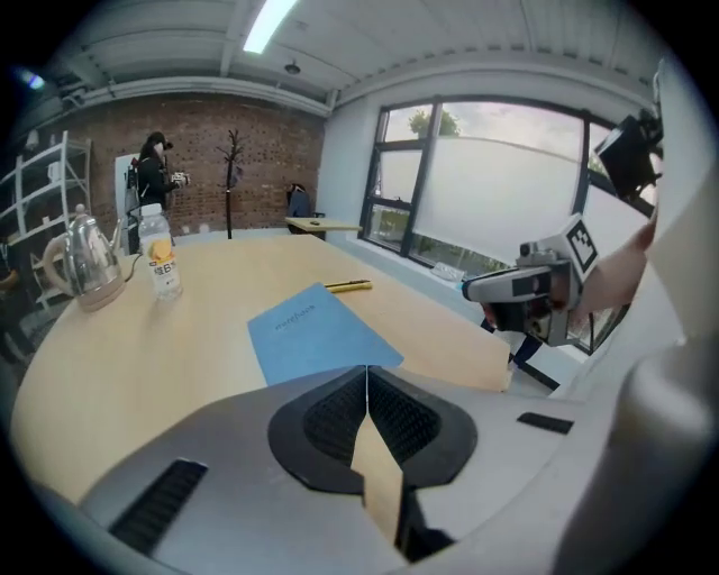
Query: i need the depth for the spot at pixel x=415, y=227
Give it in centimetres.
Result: 209.9 cm.
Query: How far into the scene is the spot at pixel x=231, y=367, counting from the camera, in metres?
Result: 0.172 m.
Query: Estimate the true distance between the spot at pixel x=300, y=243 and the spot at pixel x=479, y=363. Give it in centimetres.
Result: 77.2 cm.
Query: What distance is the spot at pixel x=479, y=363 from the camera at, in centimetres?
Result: 26.8 cm.
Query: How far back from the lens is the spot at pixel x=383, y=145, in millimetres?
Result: 2072 mm.
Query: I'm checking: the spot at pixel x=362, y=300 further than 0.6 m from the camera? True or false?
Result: False.
